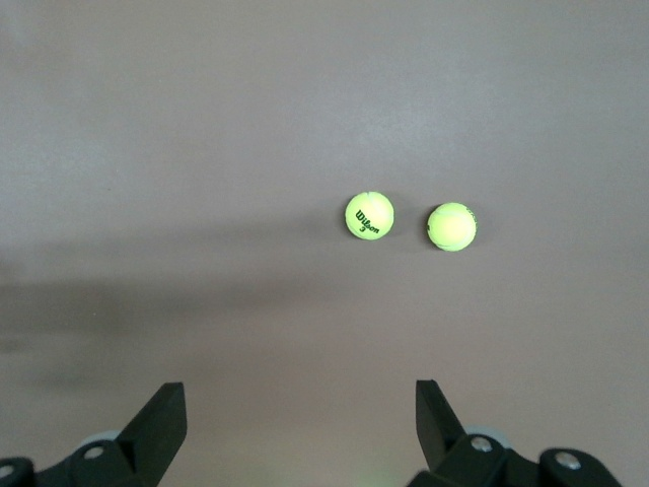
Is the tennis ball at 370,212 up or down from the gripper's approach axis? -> Move the gripper up.
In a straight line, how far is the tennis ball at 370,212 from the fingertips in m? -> 0.380 m away.
